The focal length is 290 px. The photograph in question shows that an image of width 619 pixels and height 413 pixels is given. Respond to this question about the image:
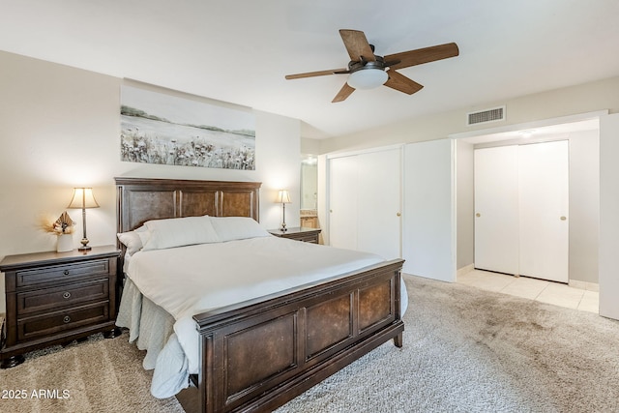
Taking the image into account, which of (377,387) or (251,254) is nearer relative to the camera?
(377,387)

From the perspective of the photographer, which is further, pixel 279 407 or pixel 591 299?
pixel 591 299

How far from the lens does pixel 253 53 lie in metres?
2.59

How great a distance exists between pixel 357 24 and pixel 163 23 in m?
1.45

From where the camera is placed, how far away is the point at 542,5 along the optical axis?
1916mm

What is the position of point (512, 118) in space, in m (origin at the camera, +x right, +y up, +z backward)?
(2.60, 1.13, -3.68)

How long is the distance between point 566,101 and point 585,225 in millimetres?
1883

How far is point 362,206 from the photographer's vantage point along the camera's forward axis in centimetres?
541

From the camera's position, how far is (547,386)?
1.90 meters

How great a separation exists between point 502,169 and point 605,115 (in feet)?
5.90

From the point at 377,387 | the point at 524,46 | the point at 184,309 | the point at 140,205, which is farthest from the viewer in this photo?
the point at 140,205

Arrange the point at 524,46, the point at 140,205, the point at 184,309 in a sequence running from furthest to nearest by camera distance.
the point at 140,205 > the point at 524,46 > the point at 184,309

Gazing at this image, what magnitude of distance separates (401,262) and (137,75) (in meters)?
3.30

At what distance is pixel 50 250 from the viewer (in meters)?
2.75

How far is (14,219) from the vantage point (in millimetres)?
2643

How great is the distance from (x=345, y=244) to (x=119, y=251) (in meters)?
4.00

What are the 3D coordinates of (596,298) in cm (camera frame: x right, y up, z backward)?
(361, -116, -360)

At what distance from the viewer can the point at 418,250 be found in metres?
4.57

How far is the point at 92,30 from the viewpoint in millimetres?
2258

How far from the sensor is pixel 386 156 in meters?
5.00

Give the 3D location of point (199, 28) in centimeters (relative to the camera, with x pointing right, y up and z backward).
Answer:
(-85, 137, -221)

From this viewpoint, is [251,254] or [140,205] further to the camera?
[140,205]

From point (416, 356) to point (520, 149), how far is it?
160 inches
